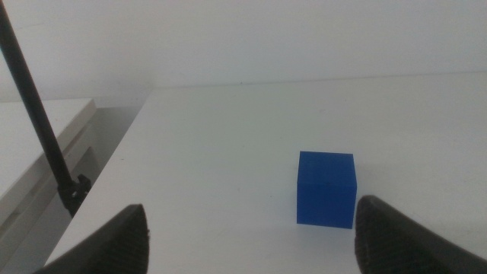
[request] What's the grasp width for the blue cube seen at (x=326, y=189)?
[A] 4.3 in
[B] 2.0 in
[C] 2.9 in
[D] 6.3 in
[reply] [B] 2.0 in
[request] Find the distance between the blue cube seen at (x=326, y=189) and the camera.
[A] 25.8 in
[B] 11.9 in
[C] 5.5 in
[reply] [B] 11.9 in
